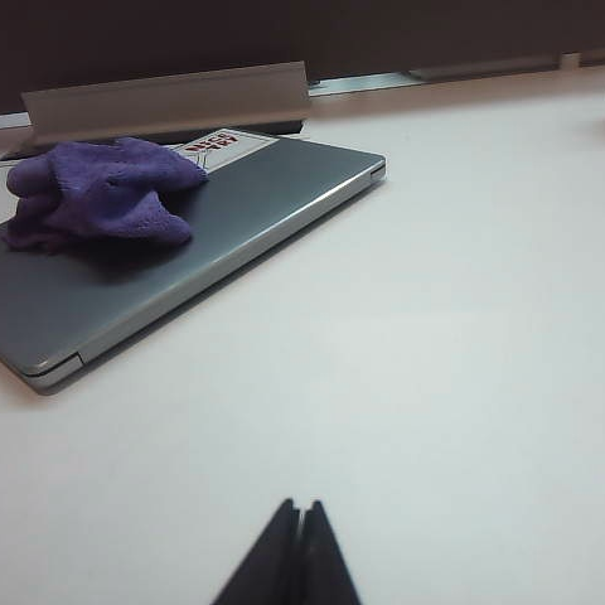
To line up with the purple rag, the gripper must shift left.
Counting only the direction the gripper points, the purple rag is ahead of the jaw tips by 287 millimetres.
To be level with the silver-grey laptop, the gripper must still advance 236 millimetres.
